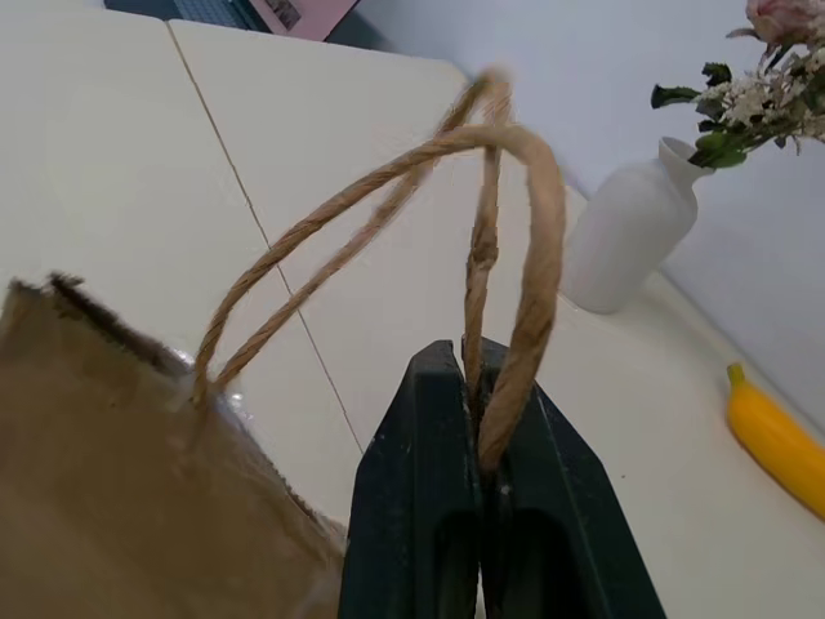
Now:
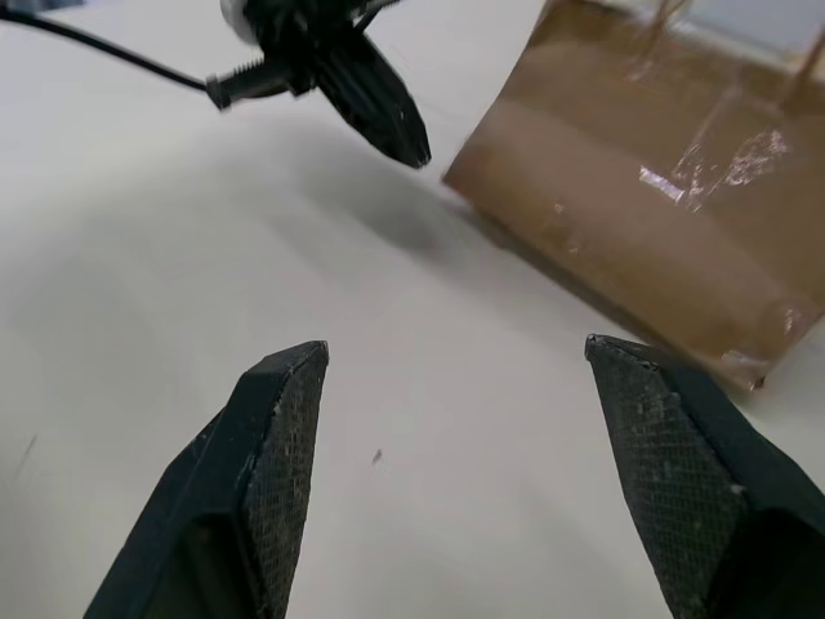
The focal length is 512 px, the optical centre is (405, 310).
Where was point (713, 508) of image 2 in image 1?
on the gripper
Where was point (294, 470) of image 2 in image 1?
on the gripper
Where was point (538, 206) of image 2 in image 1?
out of view
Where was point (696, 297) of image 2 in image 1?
out of view
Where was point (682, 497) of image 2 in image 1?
on the gripper
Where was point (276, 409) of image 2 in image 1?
on the gripper
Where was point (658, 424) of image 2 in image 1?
on the gripper
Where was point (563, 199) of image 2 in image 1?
out of view
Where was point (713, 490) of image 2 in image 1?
on the gripper
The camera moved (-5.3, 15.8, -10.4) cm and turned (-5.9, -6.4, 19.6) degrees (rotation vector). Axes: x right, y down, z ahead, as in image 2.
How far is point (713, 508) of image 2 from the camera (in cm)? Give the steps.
Same point in image 1: it moves with the camera, so can't triangulate
Estimated depth: about 6.2 cm
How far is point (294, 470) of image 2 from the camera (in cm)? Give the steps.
Same point in image 1: it moves with the camera, so can't triangulate
Estimated depth: about 7.8 cm
